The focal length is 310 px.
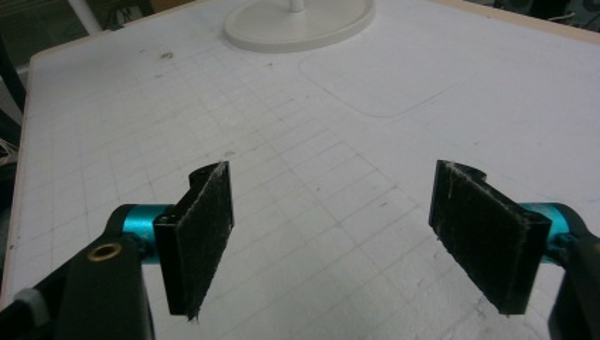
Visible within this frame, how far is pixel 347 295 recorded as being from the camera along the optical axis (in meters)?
0.16

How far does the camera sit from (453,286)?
0.15 metres

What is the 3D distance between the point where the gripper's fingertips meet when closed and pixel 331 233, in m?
0.08

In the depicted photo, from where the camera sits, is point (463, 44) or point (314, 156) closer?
point (314, 156)

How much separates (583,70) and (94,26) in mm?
2109

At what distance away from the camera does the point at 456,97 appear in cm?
26.0

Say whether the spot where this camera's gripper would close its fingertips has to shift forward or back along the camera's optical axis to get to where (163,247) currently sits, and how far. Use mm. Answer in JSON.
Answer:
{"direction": "back", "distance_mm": 44}

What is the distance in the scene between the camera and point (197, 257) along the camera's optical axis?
0.08 metres

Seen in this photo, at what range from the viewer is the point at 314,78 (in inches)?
12.29

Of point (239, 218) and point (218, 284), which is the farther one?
point (239, 218)

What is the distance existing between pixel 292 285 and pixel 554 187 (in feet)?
0.55

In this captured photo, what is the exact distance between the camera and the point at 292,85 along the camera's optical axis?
308 millimetres

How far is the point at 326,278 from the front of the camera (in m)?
0.17

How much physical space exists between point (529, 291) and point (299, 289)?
0.378 feet

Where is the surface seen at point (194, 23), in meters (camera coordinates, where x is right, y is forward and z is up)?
(-0.164, 0.476, 0.227)

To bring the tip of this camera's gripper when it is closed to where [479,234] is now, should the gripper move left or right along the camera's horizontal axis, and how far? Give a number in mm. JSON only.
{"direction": "right", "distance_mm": 37}

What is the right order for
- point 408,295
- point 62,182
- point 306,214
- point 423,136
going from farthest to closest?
point 62,182 > point 423,136 > point 306,214 > point 408,295

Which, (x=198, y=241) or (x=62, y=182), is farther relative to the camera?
(x=62, y=182)

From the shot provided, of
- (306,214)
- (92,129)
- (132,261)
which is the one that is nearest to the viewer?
(132,261)

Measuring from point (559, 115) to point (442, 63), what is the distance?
11.1 cm

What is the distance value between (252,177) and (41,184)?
0.602ft

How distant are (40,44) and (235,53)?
273.9cm

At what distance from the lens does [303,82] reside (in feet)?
1.01

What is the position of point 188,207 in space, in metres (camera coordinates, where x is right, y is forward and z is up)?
(-0.027, 0.076, -0.009)

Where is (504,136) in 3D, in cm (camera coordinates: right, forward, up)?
(14.8, 22.1, 2.4)

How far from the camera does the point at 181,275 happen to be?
69 mm

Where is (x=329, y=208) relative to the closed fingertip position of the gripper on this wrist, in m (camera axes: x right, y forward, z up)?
(0.010, 0.085, -0.019)
